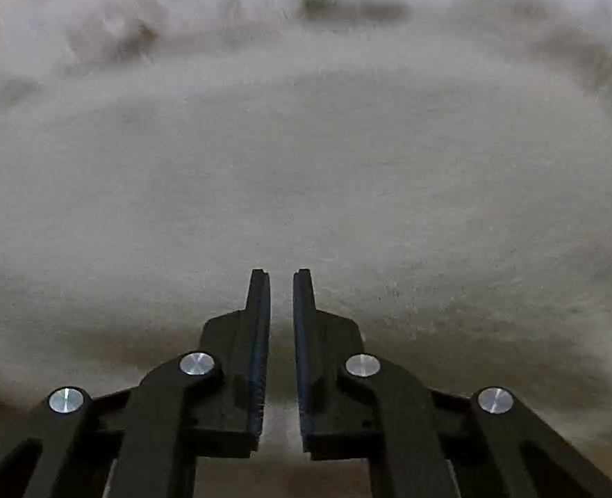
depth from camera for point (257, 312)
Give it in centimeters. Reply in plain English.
In camera coordinates, point (257, 312) has a depth of 10.5 cm.
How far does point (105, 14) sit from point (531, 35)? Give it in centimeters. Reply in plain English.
Going straight from point (531, 35) to point (105, 14) covers 38.8 cm.
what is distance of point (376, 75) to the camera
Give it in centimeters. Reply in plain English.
The estimated depth of point (376, 75) from the camera is 23.2 cm.
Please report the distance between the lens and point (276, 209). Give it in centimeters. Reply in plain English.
The camera sees point (276, 209) at a depth of 20.4 cm.
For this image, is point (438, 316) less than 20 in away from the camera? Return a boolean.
True
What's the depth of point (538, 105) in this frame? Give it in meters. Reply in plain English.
From the viewpoint of this photo, point (538, 105) is 0.199 m away.
